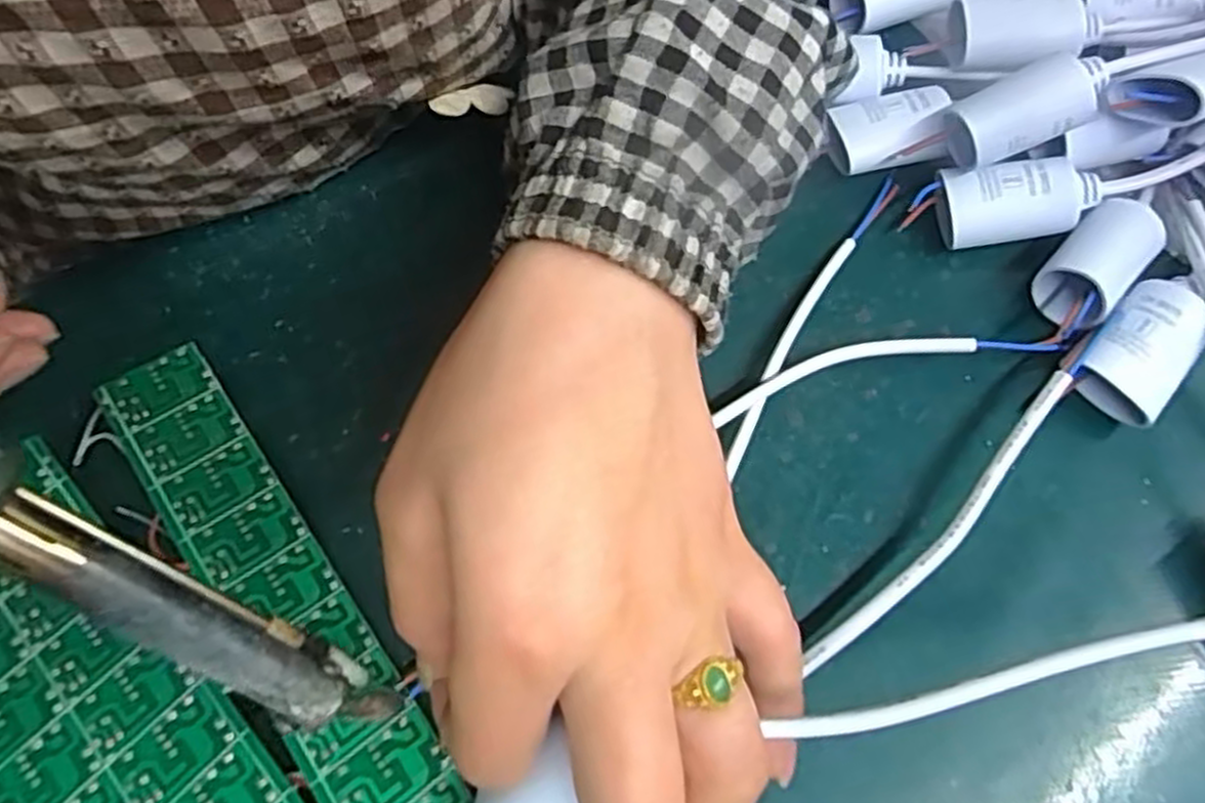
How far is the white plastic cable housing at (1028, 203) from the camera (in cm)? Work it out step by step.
Edge pixels: (936, 213), (1098, 189)
Actual size ≈ 5.7 cm
Apparent size = √((1098 - 936)² + (213 - 189)²) = 164 px
Focal length ≈ 820 px
Depth = focal length × actual size / apparent size = 820 × 5.7 / 164 = 28.5 cm
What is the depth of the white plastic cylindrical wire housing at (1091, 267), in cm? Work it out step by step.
Edge pixels: (1148, 205), (1048, 321)
Actual size ≈ 5.2 cm
Apparent size = √((1148 - 1048)² + (321 - 205)²) = 153 px
Depth = focal length × actual size / apparent size = 820 × 5.2 / 153 = 27.9 cm
